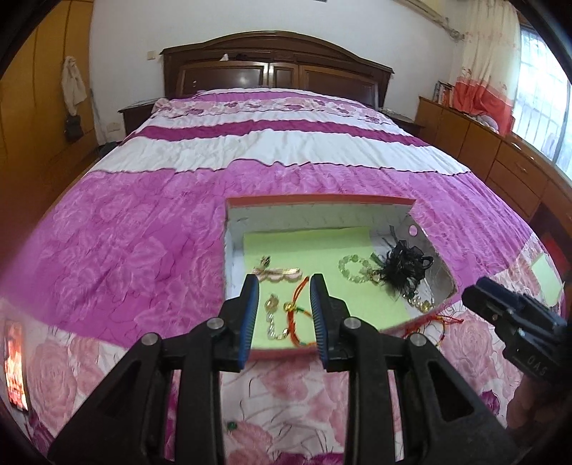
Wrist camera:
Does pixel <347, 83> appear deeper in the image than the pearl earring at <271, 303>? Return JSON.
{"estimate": true}

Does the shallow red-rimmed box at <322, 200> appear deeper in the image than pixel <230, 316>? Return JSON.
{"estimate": true}

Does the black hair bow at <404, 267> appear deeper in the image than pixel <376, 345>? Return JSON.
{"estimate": true}

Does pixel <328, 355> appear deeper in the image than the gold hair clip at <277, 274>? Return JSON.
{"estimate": false}

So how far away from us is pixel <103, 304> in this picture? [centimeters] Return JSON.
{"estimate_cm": 20}

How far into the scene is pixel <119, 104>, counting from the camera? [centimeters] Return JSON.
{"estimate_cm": 139}

